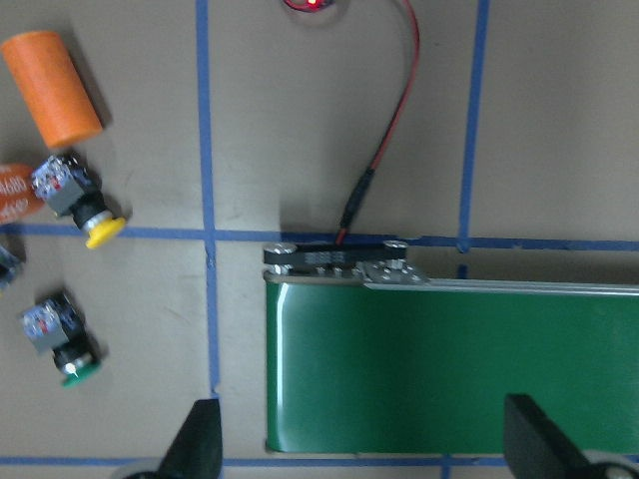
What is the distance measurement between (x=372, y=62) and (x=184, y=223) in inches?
8.73

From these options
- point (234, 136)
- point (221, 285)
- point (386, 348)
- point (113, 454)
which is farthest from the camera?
point (113, 454)

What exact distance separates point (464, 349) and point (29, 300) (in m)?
0.404

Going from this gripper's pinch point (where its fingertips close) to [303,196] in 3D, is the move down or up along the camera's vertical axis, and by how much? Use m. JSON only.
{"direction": "up", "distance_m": 0.099}

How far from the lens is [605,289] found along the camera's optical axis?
1.265ft

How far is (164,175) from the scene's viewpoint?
418 mm

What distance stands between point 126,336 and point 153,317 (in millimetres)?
34

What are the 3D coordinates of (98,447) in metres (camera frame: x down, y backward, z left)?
(0.212, -0.474, 0.230)

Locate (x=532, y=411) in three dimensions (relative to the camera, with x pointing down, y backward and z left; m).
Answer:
(0.048, -0.130, -0.059)

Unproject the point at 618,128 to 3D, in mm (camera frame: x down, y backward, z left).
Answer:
(-104, -423, -271)

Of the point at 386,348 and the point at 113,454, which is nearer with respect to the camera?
the point at 386,348

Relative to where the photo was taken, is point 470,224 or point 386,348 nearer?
point 386,348

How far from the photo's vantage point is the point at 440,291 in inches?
14.82

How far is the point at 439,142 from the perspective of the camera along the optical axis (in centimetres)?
41.9

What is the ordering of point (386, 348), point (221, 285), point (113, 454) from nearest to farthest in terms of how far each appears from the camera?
point (386, 348)
point (221, 285)
point (113, 454)

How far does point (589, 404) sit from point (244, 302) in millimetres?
322

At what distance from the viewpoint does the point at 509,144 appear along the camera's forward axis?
0.422 metres

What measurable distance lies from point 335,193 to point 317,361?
15.1 cm

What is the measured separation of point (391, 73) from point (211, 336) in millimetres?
297

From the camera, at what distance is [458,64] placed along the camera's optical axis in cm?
40.5

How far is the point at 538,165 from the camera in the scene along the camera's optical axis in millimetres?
427

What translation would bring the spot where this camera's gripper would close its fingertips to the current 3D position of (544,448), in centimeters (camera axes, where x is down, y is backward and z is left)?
(-0.5, 4.4, -4.4)

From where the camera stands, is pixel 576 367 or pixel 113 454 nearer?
pixel 576 367

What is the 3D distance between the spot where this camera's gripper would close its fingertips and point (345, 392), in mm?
242

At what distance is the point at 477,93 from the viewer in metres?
0.411

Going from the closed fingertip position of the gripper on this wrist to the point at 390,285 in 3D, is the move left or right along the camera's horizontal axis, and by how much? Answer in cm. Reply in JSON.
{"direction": "right", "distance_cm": 4.3}

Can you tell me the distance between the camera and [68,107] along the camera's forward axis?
368 millimetres
